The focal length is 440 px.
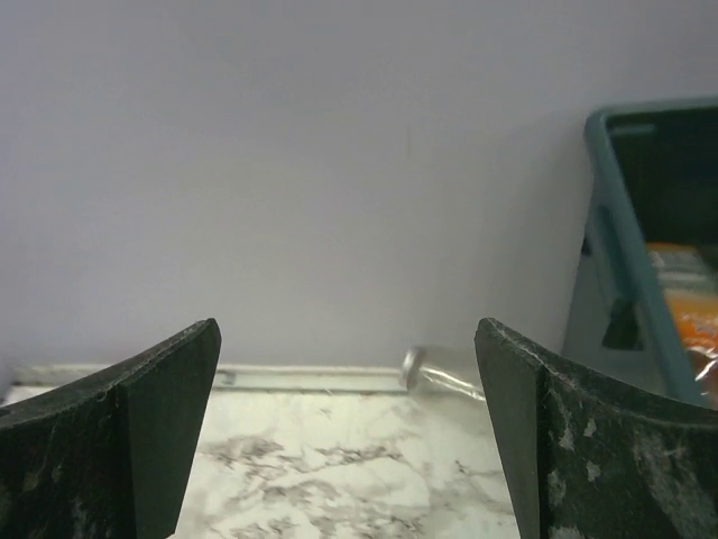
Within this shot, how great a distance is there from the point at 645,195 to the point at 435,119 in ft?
0.585

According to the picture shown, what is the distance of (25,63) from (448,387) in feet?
1.725

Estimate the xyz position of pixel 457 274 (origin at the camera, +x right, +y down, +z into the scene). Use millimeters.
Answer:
(96, 2, 444)

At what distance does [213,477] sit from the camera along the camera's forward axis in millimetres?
516

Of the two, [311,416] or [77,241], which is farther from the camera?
[311,416]

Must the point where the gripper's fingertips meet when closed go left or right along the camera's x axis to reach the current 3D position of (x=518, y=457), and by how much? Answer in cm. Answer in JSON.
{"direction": "right", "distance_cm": 4.5}

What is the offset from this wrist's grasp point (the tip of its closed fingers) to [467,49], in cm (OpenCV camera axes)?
(7.6, -16.9, 14.4)

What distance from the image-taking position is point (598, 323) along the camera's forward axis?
0.297 metres

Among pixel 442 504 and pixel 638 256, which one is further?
pixel 442 504

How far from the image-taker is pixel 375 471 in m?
0.498

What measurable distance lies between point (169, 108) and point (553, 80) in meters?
0.288

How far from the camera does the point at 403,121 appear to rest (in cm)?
33.4

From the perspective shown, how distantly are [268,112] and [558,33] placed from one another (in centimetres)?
21.0

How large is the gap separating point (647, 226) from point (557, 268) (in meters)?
0.085

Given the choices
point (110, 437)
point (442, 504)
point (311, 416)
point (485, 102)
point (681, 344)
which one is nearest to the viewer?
point (110, 437)

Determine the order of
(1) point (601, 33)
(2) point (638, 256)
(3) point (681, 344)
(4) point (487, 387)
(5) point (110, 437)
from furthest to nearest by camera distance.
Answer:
(1) point (601, 33)
(2) point (638, 256)
(3) point (681, 344)
(4) point (487, 387)
(5) point (110, 437)

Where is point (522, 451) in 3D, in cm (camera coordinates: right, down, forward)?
(3.9, 4.4, 10.6)

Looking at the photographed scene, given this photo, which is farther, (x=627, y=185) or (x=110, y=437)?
(x=627, y=185)

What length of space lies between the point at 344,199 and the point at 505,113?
15.0 cm

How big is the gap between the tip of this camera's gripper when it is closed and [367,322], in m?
0.373

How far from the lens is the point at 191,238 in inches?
17.69

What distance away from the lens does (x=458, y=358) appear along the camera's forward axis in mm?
523

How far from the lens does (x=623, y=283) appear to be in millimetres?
225

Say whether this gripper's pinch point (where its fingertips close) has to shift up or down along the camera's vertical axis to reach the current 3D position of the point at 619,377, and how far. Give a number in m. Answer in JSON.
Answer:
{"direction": "down", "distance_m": 0.043}

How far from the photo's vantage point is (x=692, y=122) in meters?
0.302

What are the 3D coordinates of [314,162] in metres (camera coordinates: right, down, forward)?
(-0.040, -0.092, 0.369)

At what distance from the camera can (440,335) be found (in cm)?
51.9
